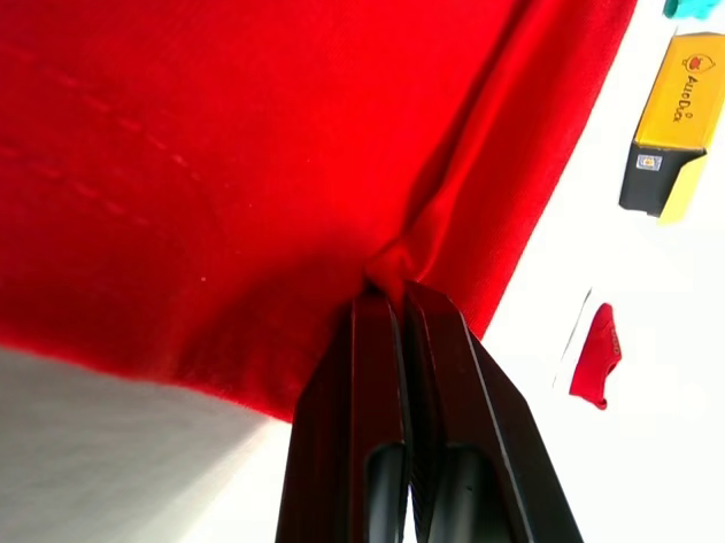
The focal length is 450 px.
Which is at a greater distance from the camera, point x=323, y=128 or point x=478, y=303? point x=478, y=303
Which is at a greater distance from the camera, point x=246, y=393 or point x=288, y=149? point x=246, y=393
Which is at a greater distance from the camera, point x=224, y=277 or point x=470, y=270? point x=470, y=270
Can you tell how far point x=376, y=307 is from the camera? 0.072 meters
